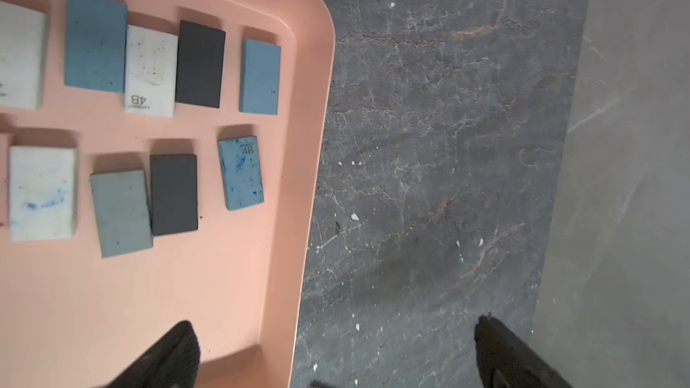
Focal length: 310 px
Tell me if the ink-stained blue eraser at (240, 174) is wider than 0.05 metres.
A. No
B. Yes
A. No
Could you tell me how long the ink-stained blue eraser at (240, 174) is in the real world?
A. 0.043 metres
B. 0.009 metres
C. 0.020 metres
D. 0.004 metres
A. 0.043 metres
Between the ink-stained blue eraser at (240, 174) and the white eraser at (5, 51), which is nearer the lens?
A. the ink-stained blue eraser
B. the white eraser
B. the white eraser
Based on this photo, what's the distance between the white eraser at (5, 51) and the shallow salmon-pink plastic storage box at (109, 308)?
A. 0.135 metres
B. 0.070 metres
A. 0.135 metres
